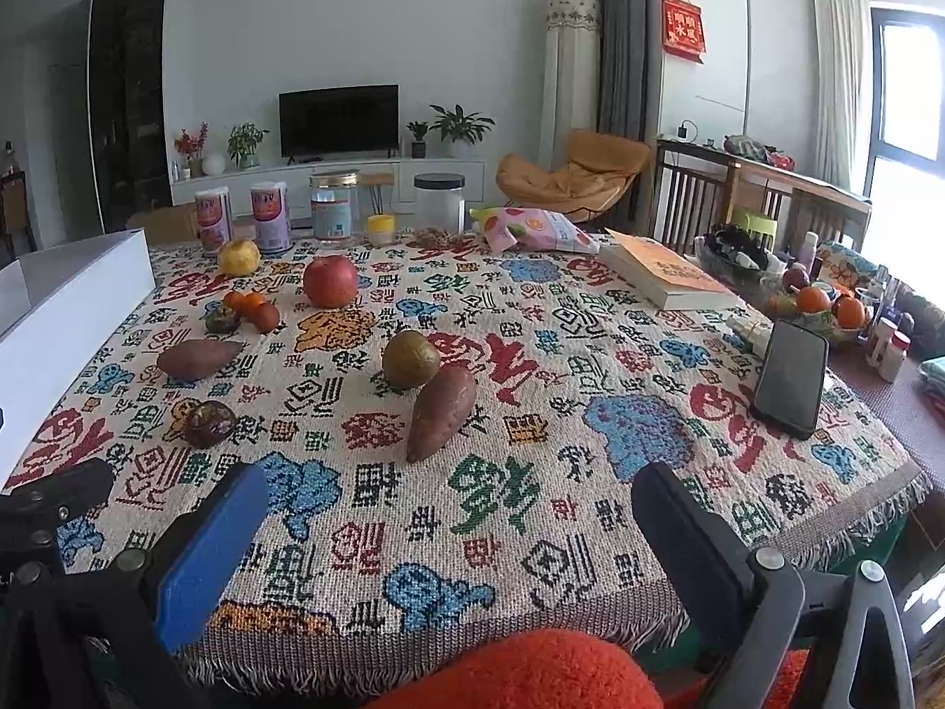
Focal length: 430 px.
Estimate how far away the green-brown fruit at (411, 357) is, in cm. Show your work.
True span: about 4.8 cm
Edges: (386, 381), (429, 341)
Span in pixels = sqrt((429 - 386)^2 + (381 - 341)^2) = 59 px
Depth = focal length * true span / span in pixels = 430 * 4.8 / 59 = 35.0 cm
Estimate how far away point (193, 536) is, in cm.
7.3
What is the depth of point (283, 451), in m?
0.290
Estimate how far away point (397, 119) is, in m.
2.699
